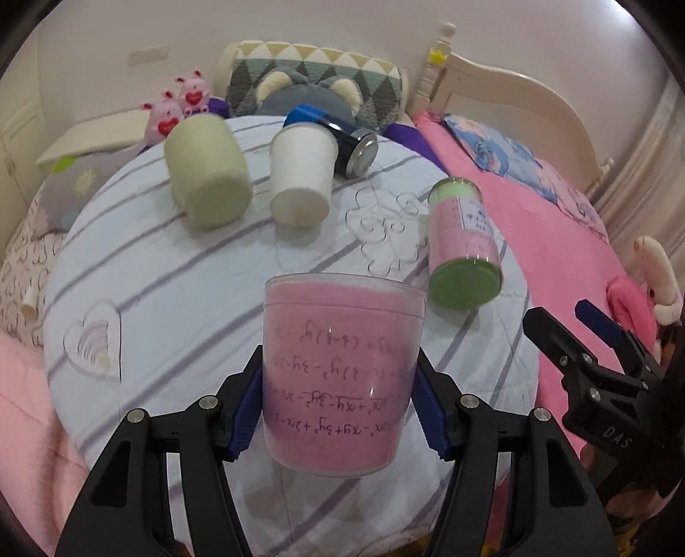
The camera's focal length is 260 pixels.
[request] So how far away from us is pixel (136, 202) in this picture? Use cm.
[reply] approx. 21.0 cm
[request] depth from camera for pixel (436, 136)
Use cm.
[reply] approx. 89.8 cm
[request] Which one's further back, pixel (185, 92) or pixel (354, 342)?
[reply] pixel (185, 92)
[request] When you look at this photo, can you tell me which of the two, pixel (322, 55) or pixel (141, 329), is positioned farther away from the camera that took it?
[reply] pixel (322, 55)
